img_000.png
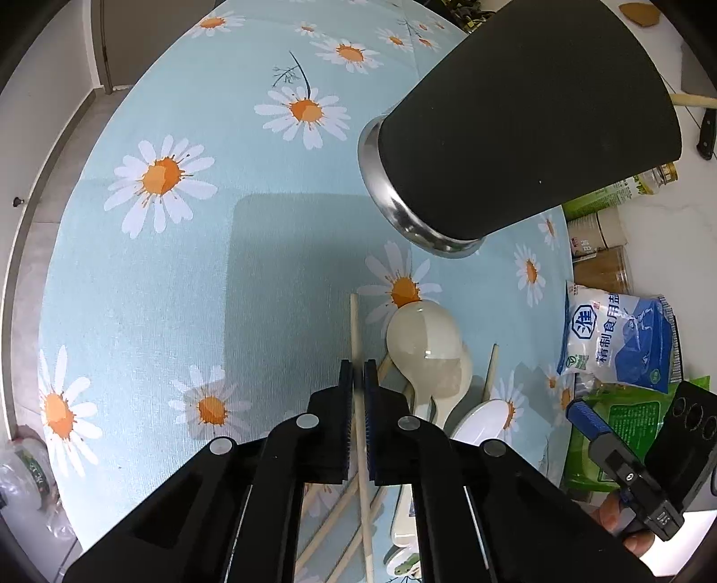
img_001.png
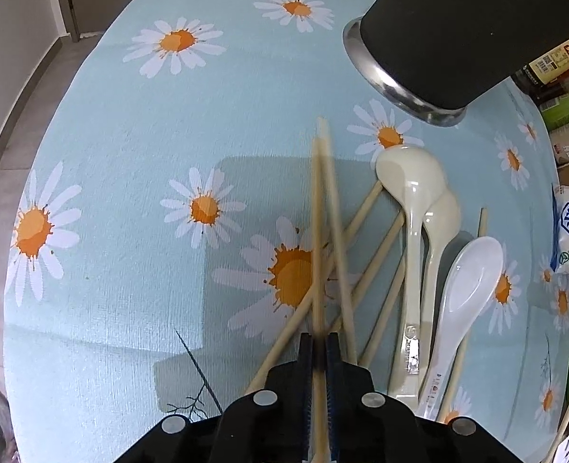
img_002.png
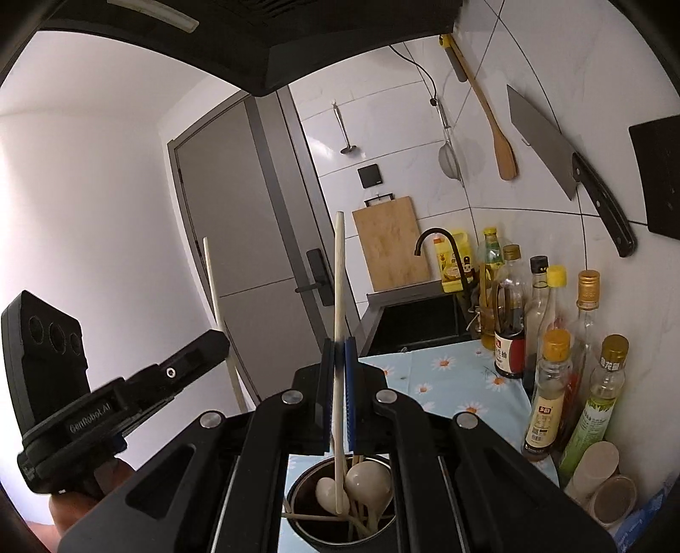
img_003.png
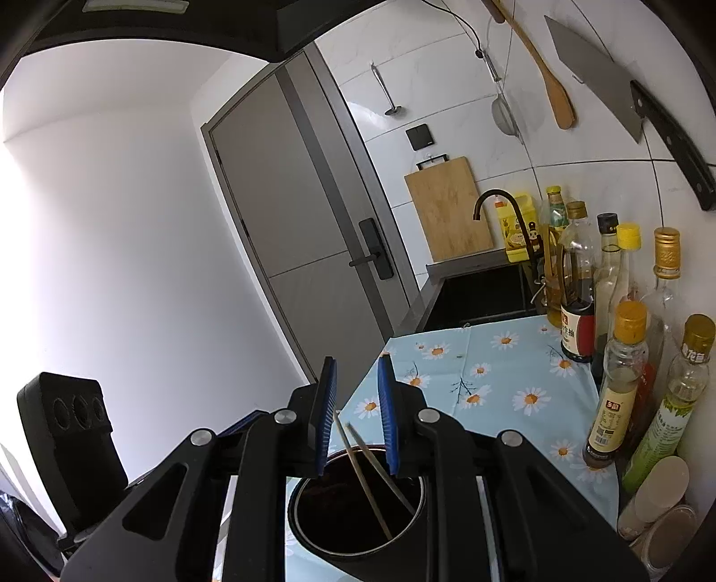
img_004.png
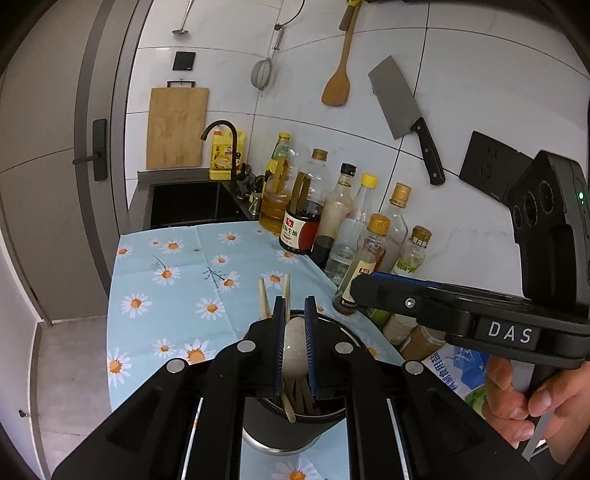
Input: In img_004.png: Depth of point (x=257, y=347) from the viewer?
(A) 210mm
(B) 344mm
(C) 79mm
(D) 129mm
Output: (C)
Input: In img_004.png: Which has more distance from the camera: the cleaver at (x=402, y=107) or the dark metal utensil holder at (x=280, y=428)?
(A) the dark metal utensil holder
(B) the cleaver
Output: (B)
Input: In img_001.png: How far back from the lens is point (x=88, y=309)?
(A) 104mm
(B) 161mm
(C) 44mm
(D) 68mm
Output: (A)
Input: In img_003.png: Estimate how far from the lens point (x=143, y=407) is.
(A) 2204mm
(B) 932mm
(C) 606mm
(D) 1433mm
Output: (B)
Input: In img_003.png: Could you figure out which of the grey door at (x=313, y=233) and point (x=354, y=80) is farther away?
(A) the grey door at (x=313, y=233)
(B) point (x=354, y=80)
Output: (A)
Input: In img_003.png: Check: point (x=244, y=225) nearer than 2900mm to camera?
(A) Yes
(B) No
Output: (A)
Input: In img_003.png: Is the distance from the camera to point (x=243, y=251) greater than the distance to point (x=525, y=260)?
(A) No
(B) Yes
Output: (B)
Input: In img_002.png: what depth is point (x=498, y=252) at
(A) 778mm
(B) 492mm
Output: (B)
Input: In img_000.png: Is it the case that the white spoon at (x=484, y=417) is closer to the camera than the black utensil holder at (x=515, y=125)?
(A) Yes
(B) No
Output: (B)
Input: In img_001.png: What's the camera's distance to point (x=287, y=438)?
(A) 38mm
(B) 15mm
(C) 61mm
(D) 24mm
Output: (C)
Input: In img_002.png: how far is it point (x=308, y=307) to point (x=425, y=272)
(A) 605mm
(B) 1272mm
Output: (A)
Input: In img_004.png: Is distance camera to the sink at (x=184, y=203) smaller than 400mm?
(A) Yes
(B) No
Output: (B)
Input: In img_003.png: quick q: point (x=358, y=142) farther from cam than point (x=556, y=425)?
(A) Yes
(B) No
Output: (A)
